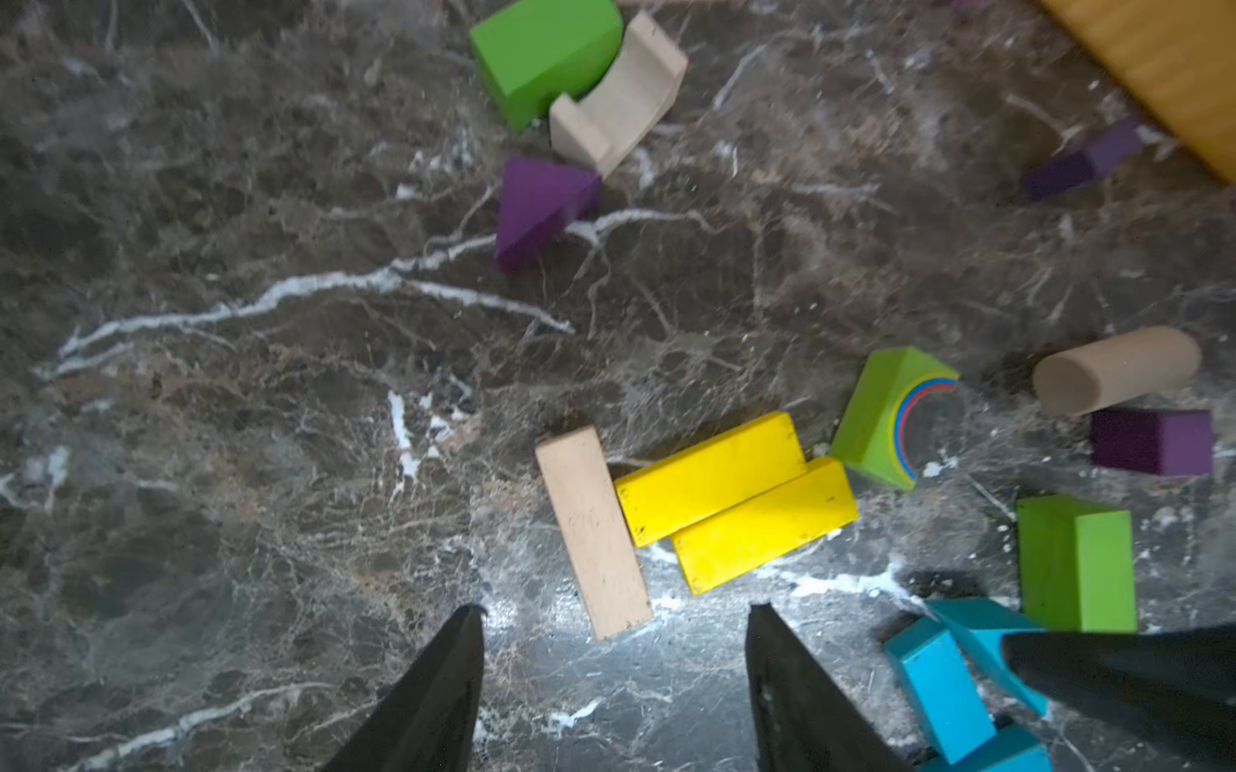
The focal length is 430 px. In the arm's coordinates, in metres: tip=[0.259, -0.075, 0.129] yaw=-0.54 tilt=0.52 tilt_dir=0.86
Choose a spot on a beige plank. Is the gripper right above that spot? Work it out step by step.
Beige plank: pixel (593, 531)
Where the gripper would land: (591, 511)
Error right in the image ≈ 0.001 m
Error up in the image ≈ -0.009 m
Image right, in the arm's axes = (cos(yaw), sin(yaw)) = (cos(-0.54), sin(-0.54)) = (0.858, -0.514)
Image up, in the arm's axes = (-sin(yaw), cos(yaw)) = (0.514, 0.858)
Move = error right × image right + error up × image up = 0.001 × (0.858, -0.514) + (-0.009) × (0.514, 0.858) = (-0.004, -0.008) m
New position = tip + move = (0.259, -0.075) + (-0.004, -0.008) = (0.255, -0.083) m
Distance to move = √((-0.004)² + (-0.008)²) = 0.009 m
Lined up (within 0.02 m)? 0.009 < 0.02, so yes
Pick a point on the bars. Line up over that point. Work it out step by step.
Bars: pixel (709, 478)
Where the gripper would land: (591, 511)
Error right in the image ≈ 0.056 m
Error up in the image ≈ 0.014 m
Image right, in the arm's axes = (cos(yaw), sin(yaw)) = (cos(-0.54), sin(-0.54)) = (0.858, -0.514)
Image up, in the arm's axes = (-sin(yaw), cos(yaw)) = (0.514, 0.858)
Move = error right × image right + error up × image up = 0.056 × (0.858, -0.514) + 0.014 × (0.514, 0.858) = (0.055, -0.017) m
New position = tip + move = (0.259, -0.075) + (0.055, -0.017) = (0.314, -0.092) m
Distance to move = √(0.055² + (-0.017)²) = 0.058 m
Lined up already (within 0.02 m)? 0.058 ≥ 0.02, so no
